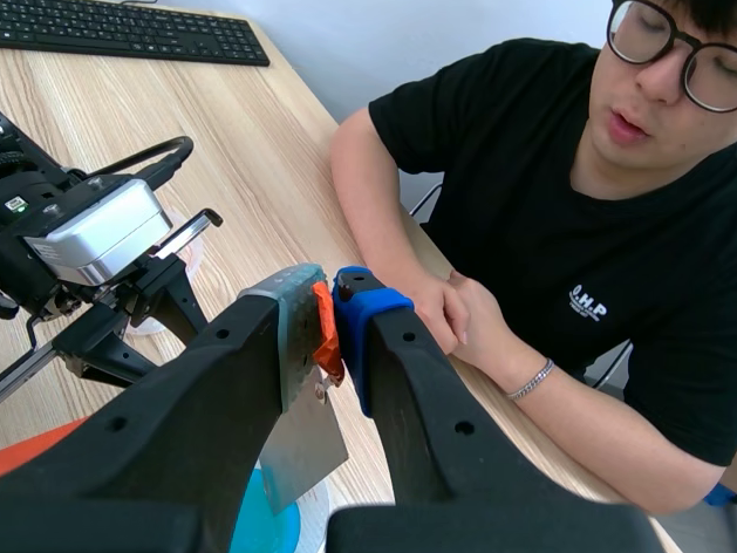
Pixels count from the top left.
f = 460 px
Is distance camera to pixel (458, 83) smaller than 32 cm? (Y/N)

N

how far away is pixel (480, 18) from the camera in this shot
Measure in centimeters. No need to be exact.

around 79 cm

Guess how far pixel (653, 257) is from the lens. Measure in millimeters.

around 500 mm

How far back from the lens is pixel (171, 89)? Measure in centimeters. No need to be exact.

around 65 cm

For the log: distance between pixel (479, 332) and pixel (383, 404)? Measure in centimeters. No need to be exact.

around 43 cm

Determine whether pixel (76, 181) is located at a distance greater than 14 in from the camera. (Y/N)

N

